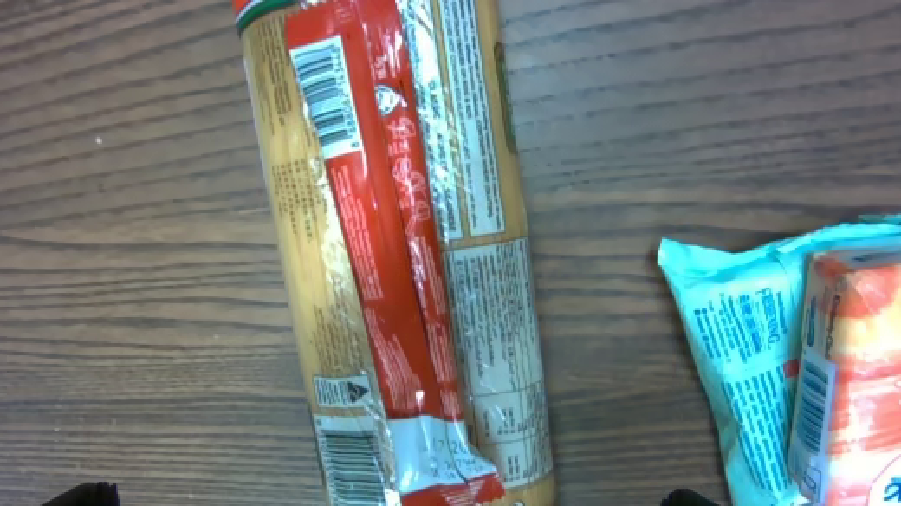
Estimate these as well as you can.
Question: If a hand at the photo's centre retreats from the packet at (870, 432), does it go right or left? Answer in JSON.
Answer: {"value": "left"}

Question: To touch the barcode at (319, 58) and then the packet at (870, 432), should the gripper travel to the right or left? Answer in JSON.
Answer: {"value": "right"}

